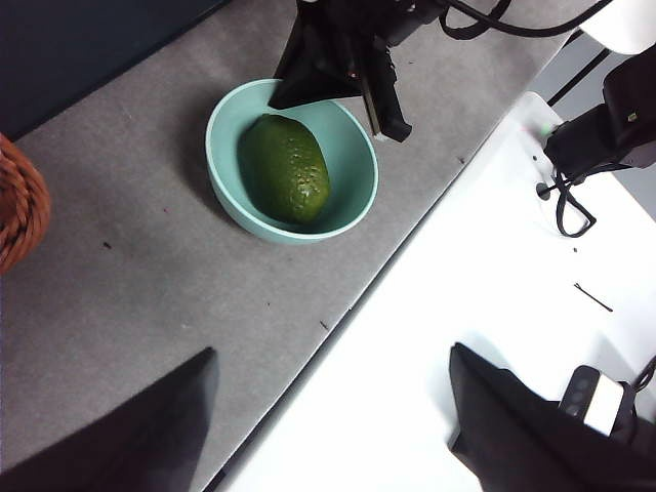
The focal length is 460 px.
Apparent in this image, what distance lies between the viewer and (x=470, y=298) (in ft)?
1.361

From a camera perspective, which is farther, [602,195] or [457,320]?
[602,195]

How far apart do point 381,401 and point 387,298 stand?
0.261 ft

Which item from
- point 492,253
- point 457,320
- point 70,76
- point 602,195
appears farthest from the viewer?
point 602,195

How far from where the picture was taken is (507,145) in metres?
0.484

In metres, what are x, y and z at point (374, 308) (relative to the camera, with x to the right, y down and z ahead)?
(0.031, 0.049, 0.373)

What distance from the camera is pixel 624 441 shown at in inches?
15.67

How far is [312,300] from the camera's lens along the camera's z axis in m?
0.353

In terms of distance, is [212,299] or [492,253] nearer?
[212,299]

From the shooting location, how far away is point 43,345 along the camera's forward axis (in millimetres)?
275

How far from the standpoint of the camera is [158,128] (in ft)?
1.105

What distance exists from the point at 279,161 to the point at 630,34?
124.3 cm

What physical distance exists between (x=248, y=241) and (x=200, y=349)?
0.084 m

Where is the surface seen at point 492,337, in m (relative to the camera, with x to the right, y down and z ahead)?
(0.139, 0.081, 0.413)

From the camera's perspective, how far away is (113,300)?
0.296m

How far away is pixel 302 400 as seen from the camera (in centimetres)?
33.0

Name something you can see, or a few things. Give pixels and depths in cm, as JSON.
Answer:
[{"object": "avocado", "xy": [285, 167], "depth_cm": 31.9}]
